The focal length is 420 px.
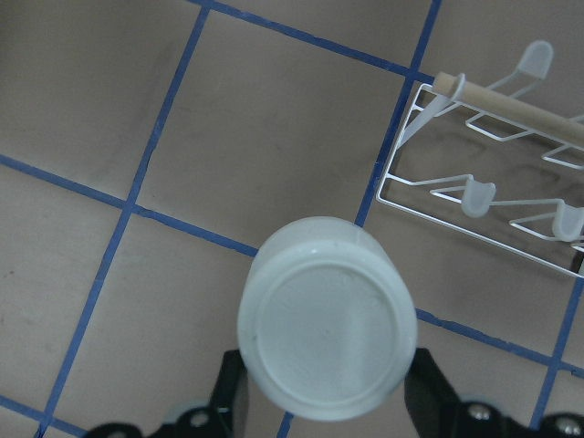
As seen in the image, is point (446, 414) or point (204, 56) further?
point (204, 56)

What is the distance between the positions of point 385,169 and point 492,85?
14.7 centimetres

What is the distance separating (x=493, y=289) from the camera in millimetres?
445

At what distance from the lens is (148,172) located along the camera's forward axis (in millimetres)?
462

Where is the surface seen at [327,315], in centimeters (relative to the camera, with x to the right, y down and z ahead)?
(1.1, 3.2, 14.2)

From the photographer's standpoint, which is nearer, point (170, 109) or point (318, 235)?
point (318, 235)

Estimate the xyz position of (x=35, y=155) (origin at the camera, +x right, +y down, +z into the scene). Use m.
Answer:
(-0.285, -0.070, 0.466)

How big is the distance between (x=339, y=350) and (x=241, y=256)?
12.59 inches

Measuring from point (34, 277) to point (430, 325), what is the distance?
0.427 m

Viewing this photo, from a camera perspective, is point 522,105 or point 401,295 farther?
point 522,105

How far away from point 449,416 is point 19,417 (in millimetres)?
502

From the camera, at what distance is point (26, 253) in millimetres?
460

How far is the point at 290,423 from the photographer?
44.3cm

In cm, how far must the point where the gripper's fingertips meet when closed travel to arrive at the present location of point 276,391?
2.4

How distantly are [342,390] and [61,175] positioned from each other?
0.433 meters

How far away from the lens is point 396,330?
141 mm

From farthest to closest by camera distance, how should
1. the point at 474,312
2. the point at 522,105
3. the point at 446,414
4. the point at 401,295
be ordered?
the point at 474,312
the point at 522,105
the point at 401,295
the point at 446,414

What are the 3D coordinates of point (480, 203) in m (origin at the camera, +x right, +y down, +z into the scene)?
(0.130, -0.011, 0.295)

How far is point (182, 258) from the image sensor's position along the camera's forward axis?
1.495 feet

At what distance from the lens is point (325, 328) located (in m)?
0.142

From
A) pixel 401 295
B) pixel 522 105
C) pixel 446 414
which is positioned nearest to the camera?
pixel 446 414

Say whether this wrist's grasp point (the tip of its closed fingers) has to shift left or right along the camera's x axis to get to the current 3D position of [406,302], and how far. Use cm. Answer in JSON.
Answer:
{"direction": "right", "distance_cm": 2.6}

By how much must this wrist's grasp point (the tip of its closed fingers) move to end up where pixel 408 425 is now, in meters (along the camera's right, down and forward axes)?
(0.107, 0.157, 0.280)

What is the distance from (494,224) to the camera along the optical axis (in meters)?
0.448

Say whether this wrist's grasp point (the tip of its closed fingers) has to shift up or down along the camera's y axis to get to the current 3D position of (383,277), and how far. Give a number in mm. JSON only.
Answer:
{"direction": "up", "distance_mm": 38}

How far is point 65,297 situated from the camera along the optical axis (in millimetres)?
457

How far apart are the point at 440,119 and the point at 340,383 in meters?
0.379
